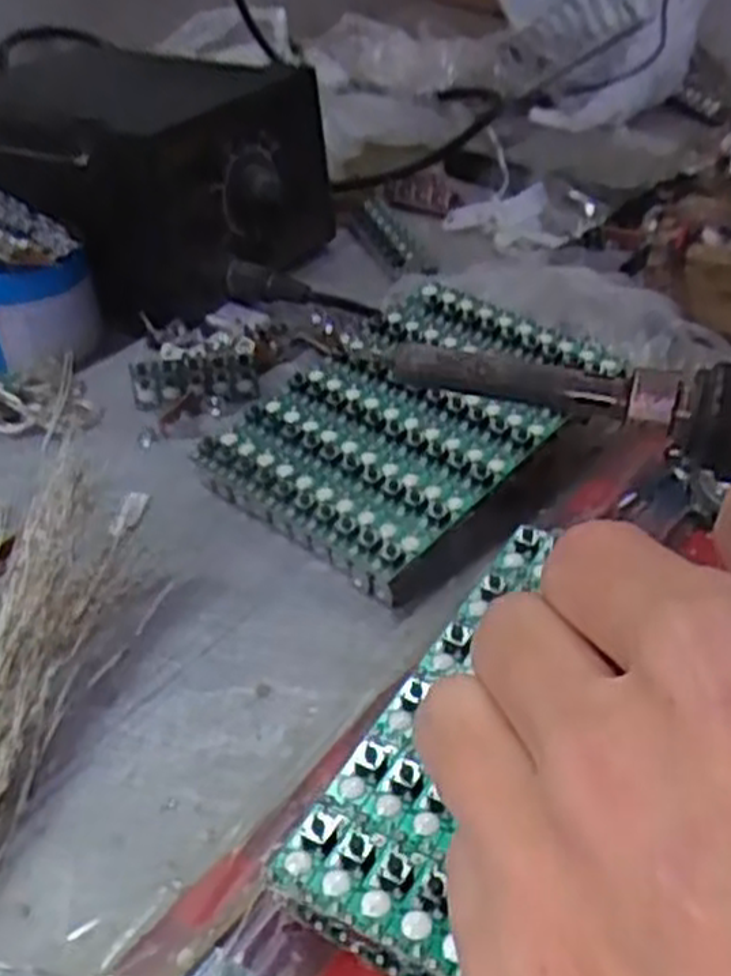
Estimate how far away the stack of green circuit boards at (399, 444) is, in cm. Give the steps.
Endpoints: (198, 463), (625, 366)
Real size ≈ 15.7 cm
Size in the image = √((625 - 198)² + (463 - 366)²) = 438 px
Focal length ≈ 1020 px
Depth = focal length · real size / size in the image = 1020 · 15.7 / 438 = 36.6 cm
